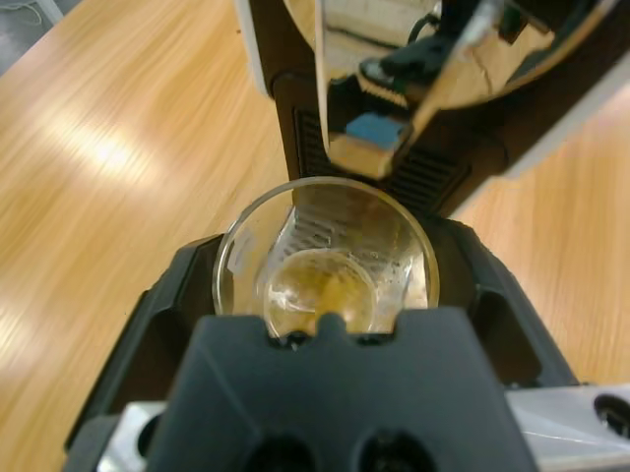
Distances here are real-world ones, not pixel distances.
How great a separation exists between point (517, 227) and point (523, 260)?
26mm

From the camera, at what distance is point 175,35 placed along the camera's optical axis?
28.2cm

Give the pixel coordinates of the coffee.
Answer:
[320,289]

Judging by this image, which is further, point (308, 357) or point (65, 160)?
point (65, 160)

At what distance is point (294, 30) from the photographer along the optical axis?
0.284ft

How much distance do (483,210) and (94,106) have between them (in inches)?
13.37

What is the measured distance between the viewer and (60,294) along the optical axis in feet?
0.648

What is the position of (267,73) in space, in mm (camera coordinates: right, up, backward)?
(-19, 64, -103)

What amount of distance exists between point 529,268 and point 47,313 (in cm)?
33.7

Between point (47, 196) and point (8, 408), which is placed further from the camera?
point (47, 196)

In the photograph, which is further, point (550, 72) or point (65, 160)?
point (65, 160)

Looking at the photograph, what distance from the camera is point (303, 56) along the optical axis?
0.093m

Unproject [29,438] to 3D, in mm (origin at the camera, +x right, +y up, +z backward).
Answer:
(-177, -111, -168)

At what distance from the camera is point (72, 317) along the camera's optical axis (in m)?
0.193

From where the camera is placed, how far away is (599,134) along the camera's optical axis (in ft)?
0.843

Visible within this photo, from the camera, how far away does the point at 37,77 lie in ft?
0.863

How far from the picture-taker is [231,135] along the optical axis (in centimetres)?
24.5

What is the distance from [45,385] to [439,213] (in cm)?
25.2

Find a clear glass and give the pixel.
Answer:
[327, 258]
